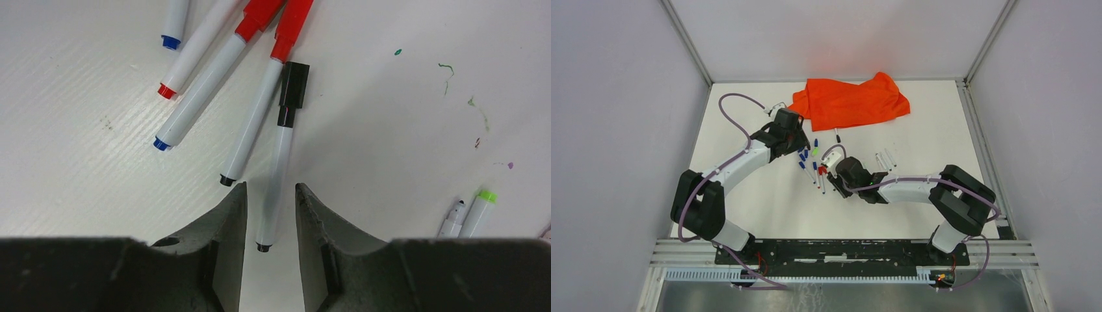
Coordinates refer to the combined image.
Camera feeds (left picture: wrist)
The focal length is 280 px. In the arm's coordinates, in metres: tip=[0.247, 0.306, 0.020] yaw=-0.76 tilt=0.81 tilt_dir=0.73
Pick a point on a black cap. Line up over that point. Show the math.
Black cap: pixel (293, 84)
Going straight down, the gripper lands at: (269, 184)
Gap right in the image ≈ 0.012 m
Gap up in the image ≈ 0.054 m
Image right, in the arm's axes = (cos(yaw), sin(yaw)) = (cos(-0.76), sin(-0.76)) = (0.725, -0.689)
Image up, in the arm's axes = (-sin(yaw), cos(yaw)) = (0.689, 0.725)
Move = gap right × image right + gap up × image up = 0.012 × (0.725, -0.689) + 0.054 × (0.689, 0.725) = (0.046, 0.031) m
New position = tip + move = (0.247, 0.306) + (0.046, 0.031) = (0.293, 0.337) m
Length of the move = √(0.046² + 0.031²) = 0.055 m
Lined up before moving (within 0.02 m)? 0.055 ≥ 0.02, so no
